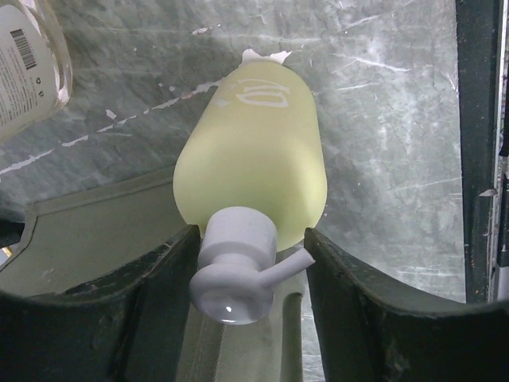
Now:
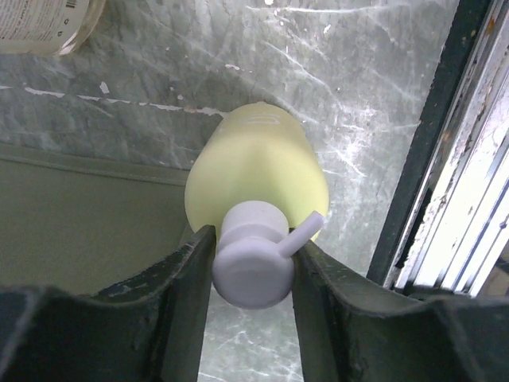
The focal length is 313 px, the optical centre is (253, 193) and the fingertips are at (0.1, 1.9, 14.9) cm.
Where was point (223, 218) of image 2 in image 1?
[208, 222]
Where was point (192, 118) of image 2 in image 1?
[192, 102]
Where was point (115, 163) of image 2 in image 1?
[155, 173]
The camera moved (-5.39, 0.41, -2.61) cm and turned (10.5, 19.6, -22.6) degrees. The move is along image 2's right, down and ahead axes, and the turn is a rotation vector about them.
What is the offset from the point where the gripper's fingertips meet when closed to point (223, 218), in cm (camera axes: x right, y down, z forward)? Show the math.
Same point in image 1: (208, 222)
Lens distortion: small
Without the rotation = (208, 222) rotated by (-10.5, -19.6, 22.6) degrees = (66, 242)
Shift in x = 66 − 223 = -157 px
Pixels from centre = 66 − 253 = -187 px
Depth = (focal length × move right − pixels from centre × move ahead) / shift = (313 × (-5.39) − (-187) × (-2.61)) / (-157) = (-1687.07 − 488.07) / (-157) = -2175.14 / (-157) = 13.9 cm
Right of the camera = (x − centre x) × depth / focal length = (223 − 253) × 13.9 / 313 = -1.3 cm
Down from the camera = (y − centre y) × depth / focal length = (218 − 193) × 13.9 / 313 = 1.1 cm
Offset = (right, down, depth) − fingertips = (-1.3, 1.1, 13.9) − (0.1, 1.9, 14.9) = (-1.4, -0.8, -1.0) cm
Between the fingers? maybe
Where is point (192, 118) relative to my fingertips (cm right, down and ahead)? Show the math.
Same point in image 1: (192, 102)
Lens distortion: small
Without the rotation = (192, 102) rotated by (-10.5, -19.6, 22.6) degrees = (110, 115)
Shift in x = 110 − 192 = -82 px
Pixels from centre = 110 − 253 = -143 px
Depth = (focal length × move right − pixels from centre × move ahead) / shift = (313 × (-5.39) − (-143) × (-2.61)) / (-82) = (-1687.07 − 373.23) / (-82) = -2060.3 / (-82) = 25.1 cm
Right of the camera = (x − centre x) × depth / focal length = (192 − 253) × 25.1 / 313 = -4.9 cm
Down from the camera = (y − centre y) × depth / focal length = (118 − 193) × 25.1 / 313 = -6.0 cm
Offset = (right, down, depth) − fingertips = (-4.9, -6.0, 25.1) − (0.1, 1.9, 14.9) = (-5.0, -7.9, 10.2) cm
Between the fingers? no
